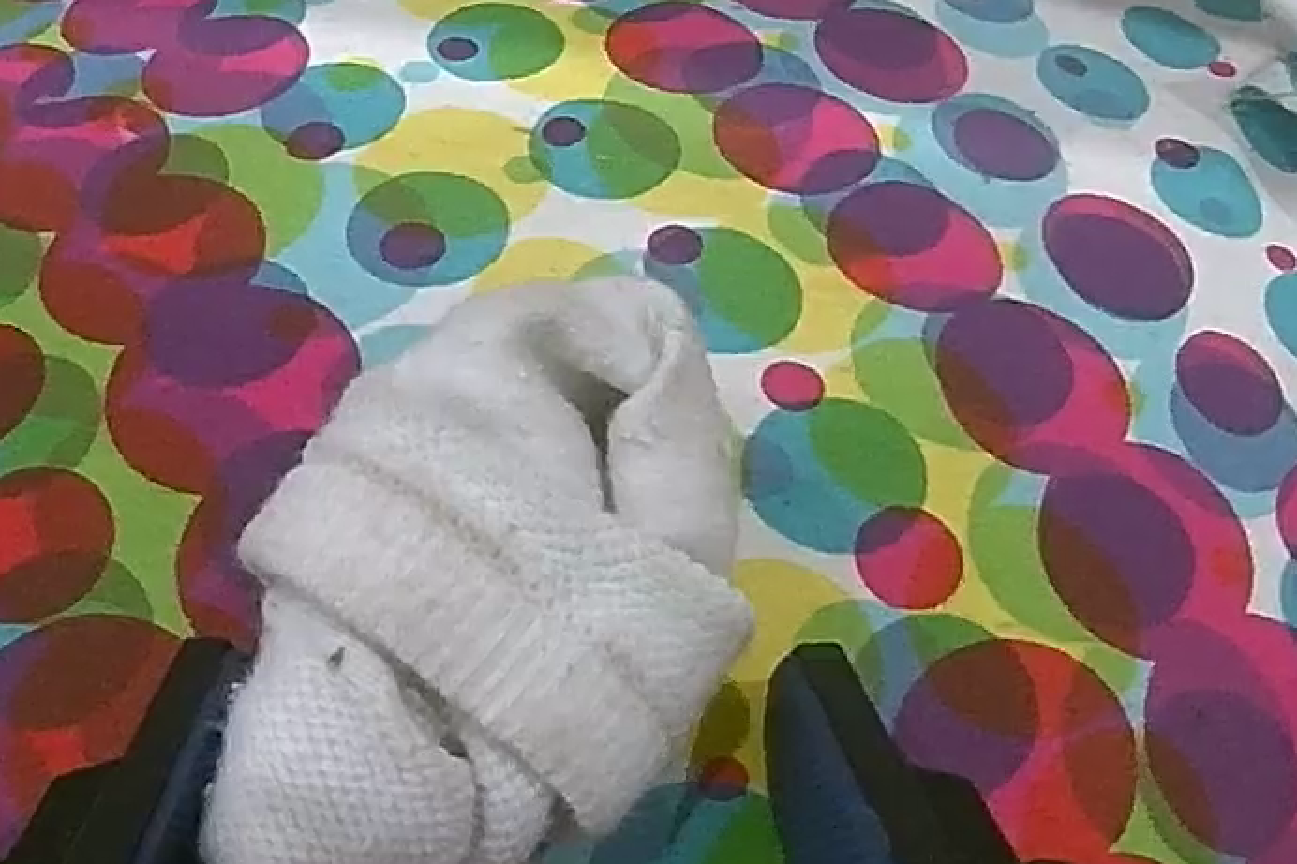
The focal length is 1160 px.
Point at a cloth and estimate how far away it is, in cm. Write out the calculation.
Location: (505, 623)
Edges: (262, 620), (726, 576)
Apparent span = √((726 − 262)² + (620 − 576)²) = 466 px
Physical span ≈ 4.3 cm
Distance = focal length × physical span / apparent span = 1160 × 4.3 / 466 = 10.7 cm
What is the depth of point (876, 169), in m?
0.187
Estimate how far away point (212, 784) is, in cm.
9.3
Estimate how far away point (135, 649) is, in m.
0.134
